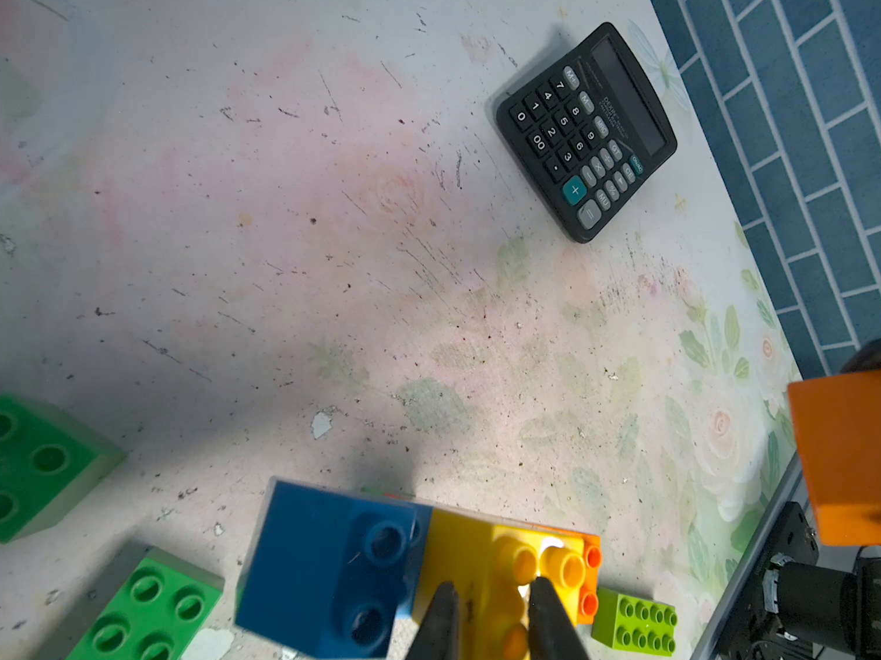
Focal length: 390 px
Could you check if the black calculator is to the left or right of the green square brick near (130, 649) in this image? Right
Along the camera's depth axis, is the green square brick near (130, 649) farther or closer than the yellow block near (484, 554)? Farther
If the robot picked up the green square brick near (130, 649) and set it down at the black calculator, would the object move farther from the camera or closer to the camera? Farther
